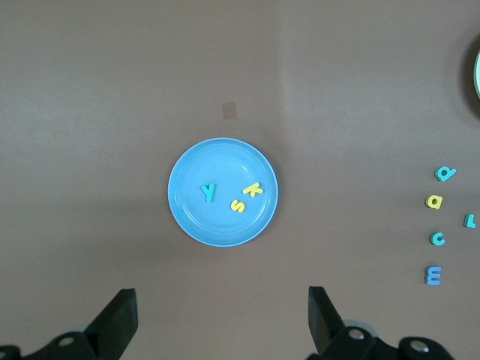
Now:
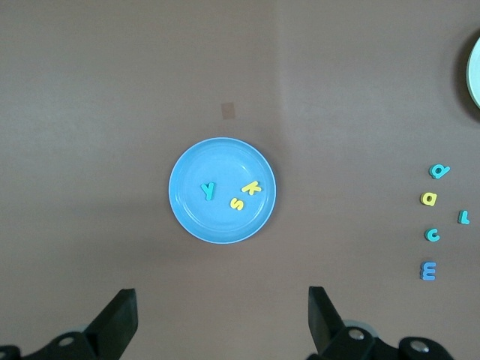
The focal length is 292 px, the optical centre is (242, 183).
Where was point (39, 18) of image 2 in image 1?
[35, 14]
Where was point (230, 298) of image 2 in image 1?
[230, 302]
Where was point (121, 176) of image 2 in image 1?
[120, 177]
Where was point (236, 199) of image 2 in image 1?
[237, 201]
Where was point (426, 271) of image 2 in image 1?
[431, 275]
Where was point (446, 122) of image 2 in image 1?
[452, 123]
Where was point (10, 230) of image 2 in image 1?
[5, 231]
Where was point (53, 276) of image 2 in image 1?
[49, 278]
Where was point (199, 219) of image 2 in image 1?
[199, 221]
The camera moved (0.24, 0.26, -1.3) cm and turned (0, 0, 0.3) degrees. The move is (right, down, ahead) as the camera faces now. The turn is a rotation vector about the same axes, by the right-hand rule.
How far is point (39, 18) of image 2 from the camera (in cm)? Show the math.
Match in image 1: (35, 14)
Lens distortion: small
Without the rotation = (35, 14) rotated by (0, 0, -0.3) degrees = (34, 15)
Parallax in x = 34 - 39 = -5 px, too small to triangulate
Estimated depth: about 52.2 cm
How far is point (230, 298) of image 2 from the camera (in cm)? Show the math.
Match in image 1: (230, 302)
Lens distortion: small
Without the rotation = (230, 302) rotated by (0, 0, -0.3) degrees = (231, 302)
Parallax in y = 302 - 298 = 4 px, too small to triangulate
Estimated depth: about 58.1 cm
